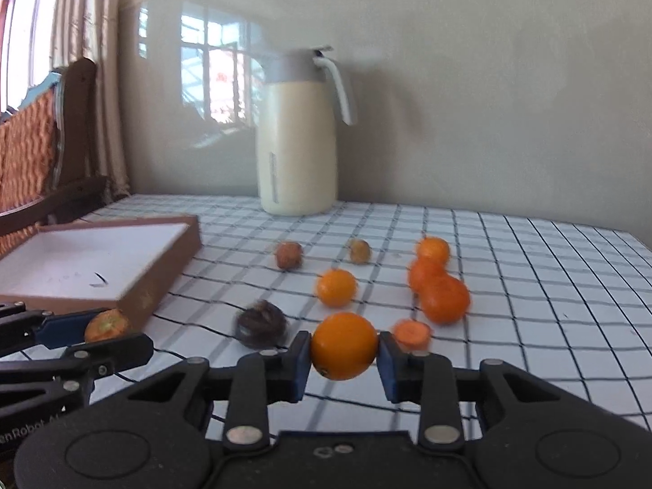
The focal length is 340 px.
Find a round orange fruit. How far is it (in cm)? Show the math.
Position in the image: (446, 296)
Edge pixels: (424, 288), (466, 312)
Size in pixels = sqrt((466 - 424)^2 + (312 - 288)^2) = 48 px
True size ≈ 4.0 cm
Distance = focal length * true size / size in pixels = 340 * 4.0 / 48 = 28.3 cm
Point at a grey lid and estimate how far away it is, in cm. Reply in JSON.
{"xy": [291, 67], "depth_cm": 44.1}
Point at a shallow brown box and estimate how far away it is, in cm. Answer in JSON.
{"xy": [121, 264], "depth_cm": 37.2}
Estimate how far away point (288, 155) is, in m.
0.487
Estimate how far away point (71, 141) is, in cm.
59.4
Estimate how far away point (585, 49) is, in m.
0.400
